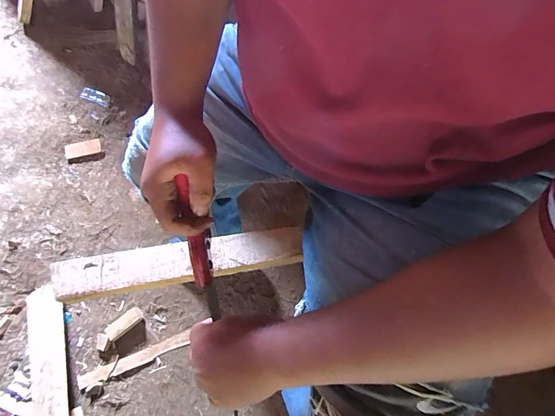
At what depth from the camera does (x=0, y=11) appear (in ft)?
4.497

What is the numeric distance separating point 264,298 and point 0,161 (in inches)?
39.66

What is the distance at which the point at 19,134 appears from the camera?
4.014ft

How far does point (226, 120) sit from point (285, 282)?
65.9cm

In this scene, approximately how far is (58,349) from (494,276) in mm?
1150

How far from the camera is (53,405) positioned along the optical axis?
3.087 feet

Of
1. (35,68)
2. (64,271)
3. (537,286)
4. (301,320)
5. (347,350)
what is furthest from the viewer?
(35,68)

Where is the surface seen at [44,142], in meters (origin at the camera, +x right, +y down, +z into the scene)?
(-0.797, -0.223, 1.224)

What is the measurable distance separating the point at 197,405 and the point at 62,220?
2.361 feet

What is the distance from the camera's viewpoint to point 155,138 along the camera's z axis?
370mm

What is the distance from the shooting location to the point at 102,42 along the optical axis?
4.317 feet

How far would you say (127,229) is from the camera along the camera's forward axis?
1146 millimetres

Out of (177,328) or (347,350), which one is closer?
(347,350)

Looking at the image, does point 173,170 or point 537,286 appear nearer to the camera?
point 537,286

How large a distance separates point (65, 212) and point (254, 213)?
0.620 meters

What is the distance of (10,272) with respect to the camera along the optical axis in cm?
111.0

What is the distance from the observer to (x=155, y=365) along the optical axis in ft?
3.377

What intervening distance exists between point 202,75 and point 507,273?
1.077ft

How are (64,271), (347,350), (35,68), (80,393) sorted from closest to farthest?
(347,350), (64,271), (80,393), (35,68)

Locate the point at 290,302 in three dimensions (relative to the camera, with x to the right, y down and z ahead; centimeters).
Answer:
(3.6, 26.3, 99.9)

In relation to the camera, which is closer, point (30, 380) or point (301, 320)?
point (301, 320)

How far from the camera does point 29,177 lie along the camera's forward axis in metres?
1.199

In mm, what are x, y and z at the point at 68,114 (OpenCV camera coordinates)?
(-742, -332, 1270)
